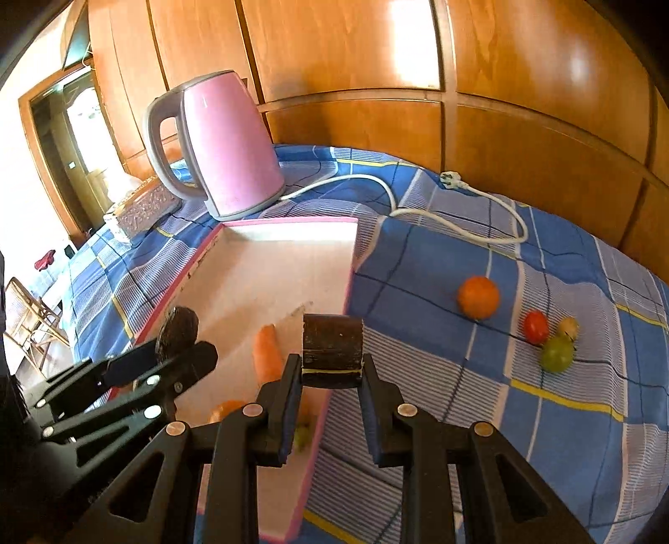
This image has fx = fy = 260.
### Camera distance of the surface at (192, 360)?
The surface at (192, 360) sits about 4.6 in away.

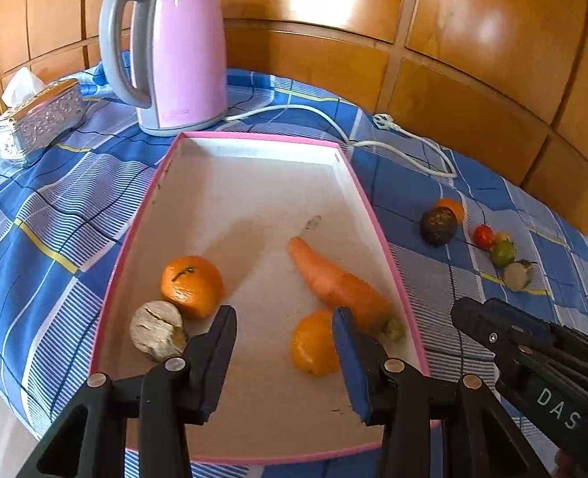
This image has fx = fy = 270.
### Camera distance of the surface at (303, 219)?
The surface at (303, 219) sits about 9.5 in away.

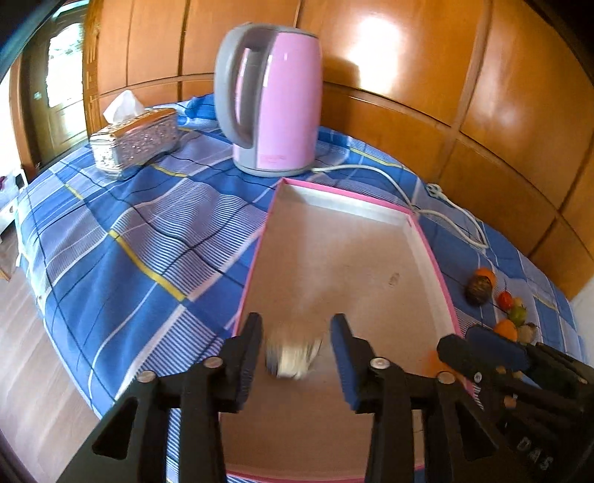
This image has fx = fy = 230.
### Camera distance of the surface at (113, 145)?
The surface at (113, 145) sits about 10.0 in away.

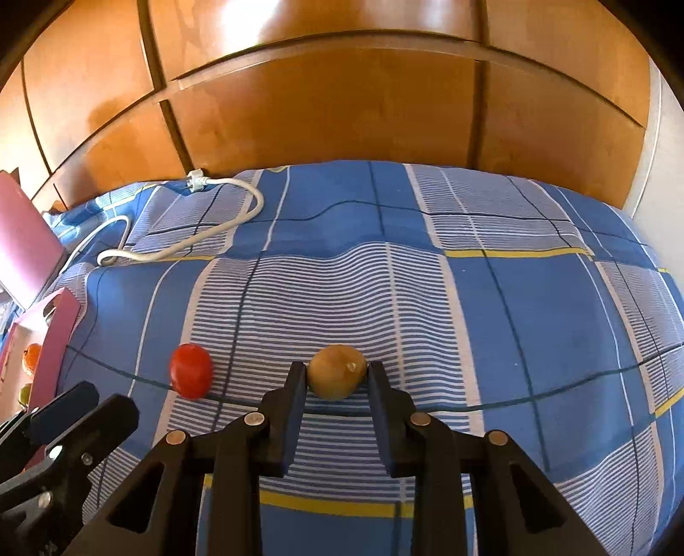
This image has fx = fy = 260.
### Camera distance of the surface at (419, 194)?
The surface at (419, 194) sits about 8.5 in away.

